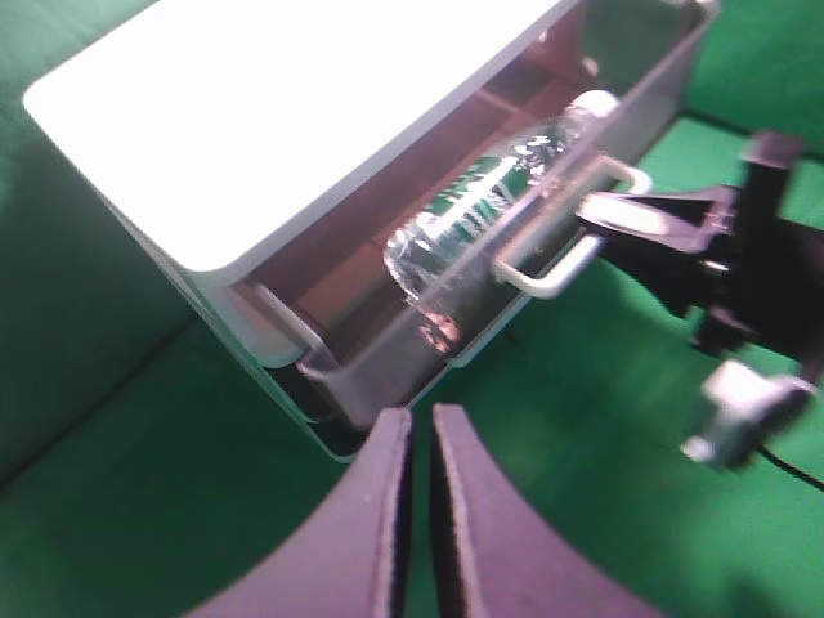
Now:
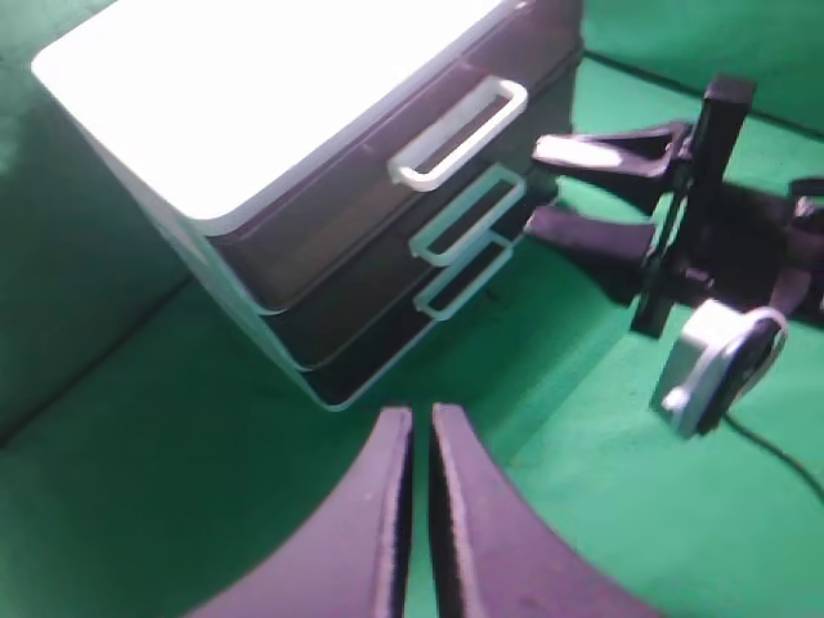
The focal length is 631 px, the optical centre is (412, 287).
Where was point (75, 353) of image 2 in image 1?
[72, 401]
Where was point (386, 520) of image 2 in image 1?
on the gripper
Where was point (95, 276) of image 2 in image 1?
[94, 320]
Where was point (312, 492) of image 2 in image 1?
hidden
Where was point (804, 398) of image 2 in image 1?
out of view
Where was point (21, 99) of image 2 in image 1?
[11, 136]
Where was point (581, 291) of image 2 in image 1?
[608, 331]
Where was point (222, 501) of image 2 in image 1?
[225, 563]
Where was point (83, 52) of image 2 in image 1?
[79, 88]
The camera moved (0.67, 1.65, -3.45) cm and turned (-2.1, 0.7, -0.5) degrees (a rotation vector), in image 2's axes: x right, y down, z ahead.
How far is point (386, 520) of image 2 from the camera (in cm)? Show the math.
Same point in image 1: it moves with the camera, so can't triangulate
Depth ≈ 7.9 cm
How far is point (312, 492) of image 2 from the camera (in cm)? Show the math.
Same point in image 1: hidden, so can't triangulate
Depth ≈ 56.3 cm
